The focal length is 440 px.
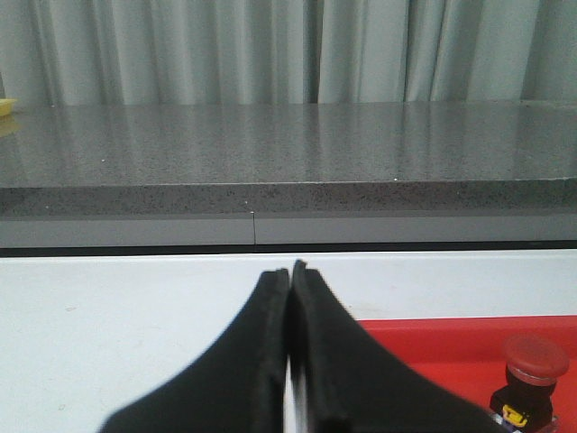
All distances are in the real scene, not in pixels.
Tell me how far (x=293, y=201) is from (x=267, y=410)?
48.4cm

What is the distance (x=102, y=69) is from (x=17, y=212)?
70.1 centimetres

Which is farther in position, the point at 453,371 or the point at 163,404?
the point at 453,371

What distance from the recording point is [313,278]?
0.373ft

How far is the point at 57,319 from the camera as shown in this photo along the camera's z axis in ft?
1.482

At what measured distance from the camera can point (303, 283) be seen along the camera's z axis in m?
0.110

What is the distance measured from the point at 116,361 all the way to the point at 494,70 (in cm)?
110.0

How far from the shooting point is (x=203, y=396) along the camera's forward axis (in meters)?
0.065

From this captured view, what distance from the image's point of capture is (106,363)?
15.38 inches

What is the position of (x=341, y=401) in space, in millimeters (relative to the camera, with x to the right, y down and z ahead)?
(7, 29, 62)

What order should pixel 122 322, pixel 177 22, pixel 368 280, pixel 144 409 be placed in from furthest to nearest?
pixel 177 22, pixel 368 280, pixel 122 322, pixel 144 409

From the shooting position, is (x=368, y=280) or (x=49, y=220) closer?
(x=368, y=280)

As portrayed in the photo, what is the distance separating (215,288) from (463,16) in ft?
3.043

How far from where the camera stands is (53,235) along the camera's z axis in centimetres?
57.6

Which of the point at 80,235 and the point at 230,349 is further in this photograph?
the point at 80,235

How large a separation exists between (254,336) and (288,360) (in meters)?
0.025

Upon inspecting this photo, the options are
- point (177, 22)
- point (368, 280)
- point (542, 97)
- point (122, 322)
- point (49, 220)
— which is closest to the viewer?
point (122, 322)

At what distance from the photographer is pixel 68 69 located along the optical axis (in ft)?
3.639

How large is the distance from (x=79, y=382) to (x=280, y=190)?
0.286m

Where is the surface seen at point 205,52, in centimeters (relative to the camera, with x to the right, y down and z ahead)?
(-21.1, -36.0, 111.3)

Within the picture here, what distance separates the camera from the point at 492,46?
1116 millimetres

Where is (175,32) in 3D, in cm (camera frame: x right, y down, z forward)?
(-27.6, -39.6, 107.8)

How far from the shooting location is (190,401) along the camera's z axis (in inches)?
2.48
